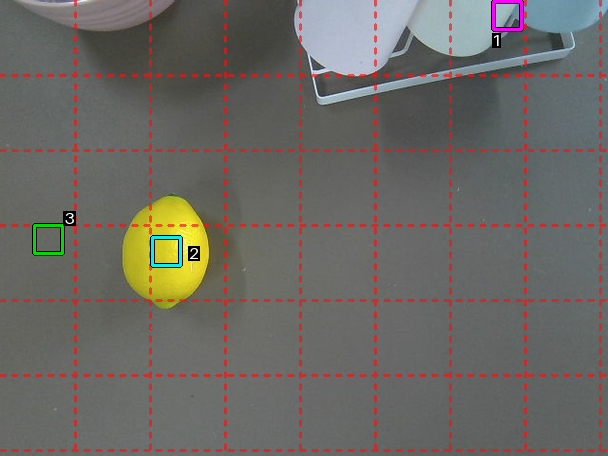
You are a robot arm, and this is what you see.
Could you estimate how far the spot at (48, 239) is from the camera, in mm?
408 millimeters

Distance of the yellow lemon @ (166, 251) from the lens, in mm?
336 millimeters

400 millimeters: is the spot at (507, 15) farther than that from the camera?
No

